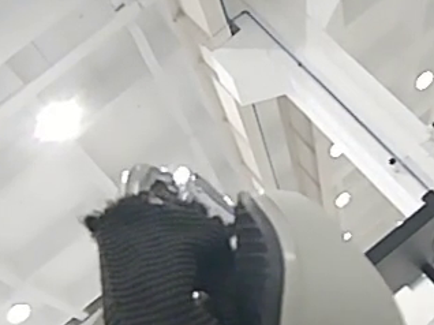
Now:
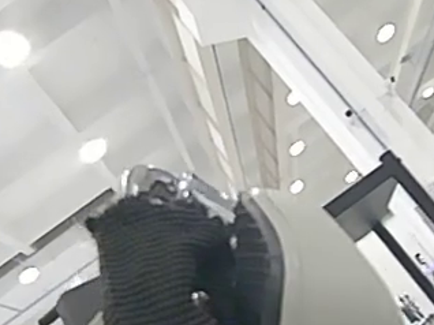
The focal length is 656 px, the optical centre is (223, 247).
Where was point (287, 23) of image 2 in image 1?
[325, 78]
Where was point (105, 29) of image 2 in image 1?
[148, 96]
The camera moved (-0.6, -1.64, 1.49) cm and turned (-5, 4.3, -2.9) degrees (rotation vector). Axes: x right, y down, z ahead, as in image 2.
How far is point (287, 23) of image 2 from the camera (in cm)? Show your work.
In image 1: (325, 78)
Lens distortion: small
With the camera's turn undone = (325, 78) rotated by (5, -4.3, 2.9) degrees = (287, 22)
Shift in y = 22 − 23 = -1 px, too small to triangulate
Depth ≈ 476.1 cm
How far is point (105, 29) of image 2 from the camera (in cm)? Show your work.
In image 1: (148, 96)
Lens distortion: small
With the camera's turn undone = (148, 96) rotated by (5, -4.3, 2.9) degrees = (105, 27)
Shift in y = 27 − 29 = -2 px, too small to triangulate
Depth ≈ 548.7 cm
